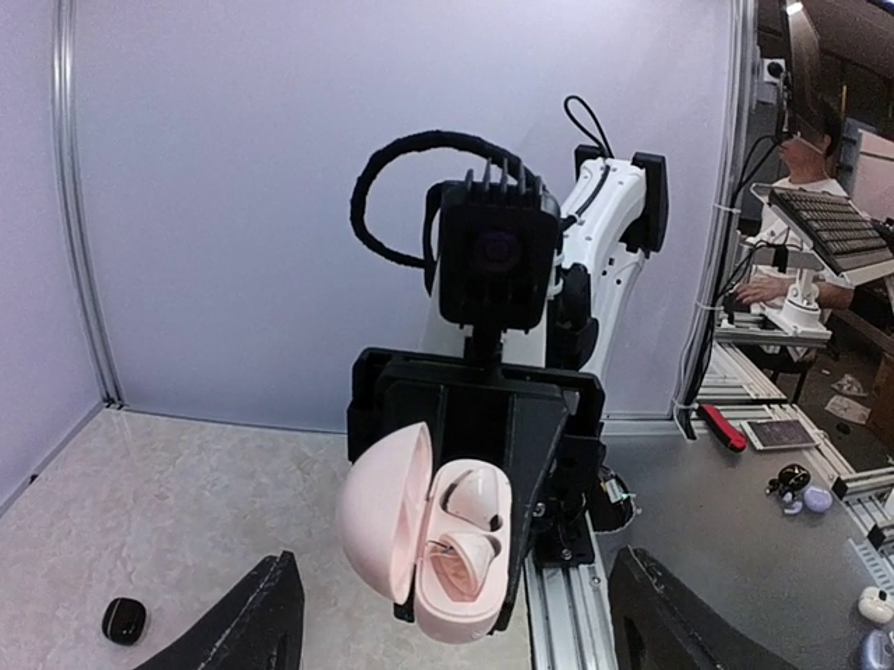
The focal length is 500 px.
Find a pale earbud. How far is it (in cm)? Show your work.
Position in the image: (470, 499)
Edges: (443, 504), (497, 498)
Span in the image = √((497 − 443)² + (504 − 498)²) = 54 px
Physical span ≈ 1.3 cm
Distance = focal length × physical span / span in the image = 500 × 1.3 / 54 = 12.0 cm
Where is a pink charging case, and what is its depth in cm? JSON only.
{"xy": [401, 540], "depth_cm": 9.8}
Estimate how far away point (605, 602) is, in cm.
45.1
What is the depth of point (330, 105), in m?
0.60
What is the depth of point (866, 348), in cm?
303.0
